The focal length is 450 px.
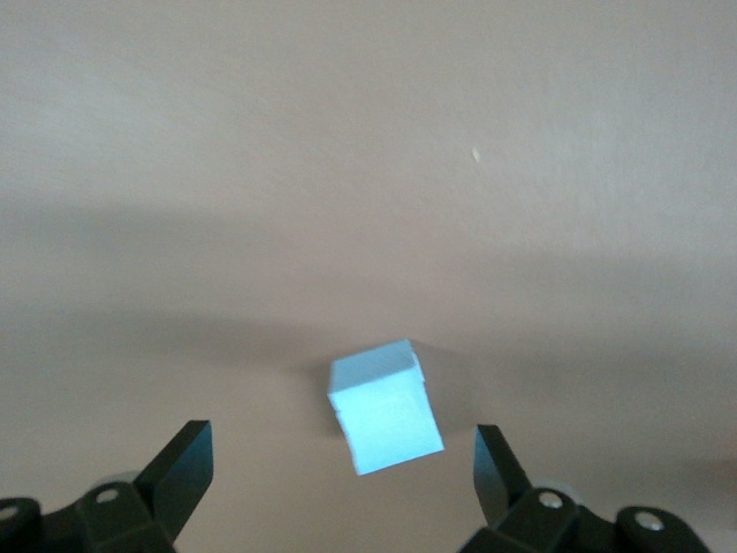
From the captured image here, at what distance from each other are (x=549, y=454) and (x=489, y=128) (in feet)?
0.817

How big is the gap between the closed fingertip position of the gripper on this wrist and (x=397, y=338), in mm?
164

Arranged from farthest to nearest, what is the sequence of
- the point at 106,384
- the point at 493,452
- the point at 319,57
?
the point at 106,384 > the point at 319,57 > the point at 493,452

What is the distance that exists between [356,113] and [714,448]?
37.4cm

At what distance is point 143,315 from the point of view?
31.9 centimetres

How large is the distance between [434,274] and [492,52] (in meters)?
0.151

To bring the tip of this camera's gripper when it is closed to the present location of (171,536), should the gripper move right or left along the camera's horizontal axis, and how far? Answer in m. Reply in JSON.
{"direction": "left", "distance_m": 0.045}

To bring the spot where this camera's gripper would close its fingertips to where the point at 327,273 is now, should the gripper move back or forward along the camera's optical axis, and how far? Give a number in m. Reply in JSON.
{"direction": "forward", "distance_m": 0.151}

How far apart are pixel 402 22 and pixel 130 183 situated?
0.688 ft

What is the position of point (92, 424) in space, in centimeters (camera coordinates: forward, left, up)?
(33.3, 21.1, -10.8)

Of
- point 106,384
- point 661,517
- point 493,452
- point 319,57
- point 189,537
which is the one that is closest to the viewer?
point 661,517

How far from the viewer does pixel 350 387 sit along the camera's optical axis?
27.1 cm

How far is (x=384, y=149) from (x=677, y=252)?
223mm

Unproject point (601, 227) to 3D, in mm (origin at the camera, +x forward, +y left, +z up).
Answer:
(313, -162, 38)

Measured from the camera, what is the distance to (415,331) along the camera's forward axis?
0.324 metres

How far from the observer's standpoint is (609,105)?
29.7cm

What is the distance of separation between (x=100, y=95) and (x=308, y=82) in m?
0.136

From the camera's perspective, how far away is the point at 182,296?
1.039 ft

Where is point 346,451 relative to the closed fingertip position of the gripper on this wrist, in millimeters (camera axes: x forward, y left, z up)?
(174, 9, -66)

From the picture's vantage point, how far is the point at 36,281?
1.026ft

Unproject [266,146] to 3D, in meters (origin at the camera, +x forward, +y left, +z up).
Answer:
(0.299, 0.071, 0.090)

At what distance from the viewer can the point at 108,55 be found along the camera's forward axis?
286 millimetres

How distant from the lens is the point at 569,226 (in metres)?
0.312

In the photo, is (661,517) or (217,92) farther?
(217,92)

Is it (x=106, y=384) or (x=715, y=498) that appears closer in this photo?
(x=106, y=384)

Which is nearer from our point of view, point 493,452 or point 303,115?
point 493,452

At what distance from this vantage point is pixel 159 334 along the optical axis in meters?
0.322
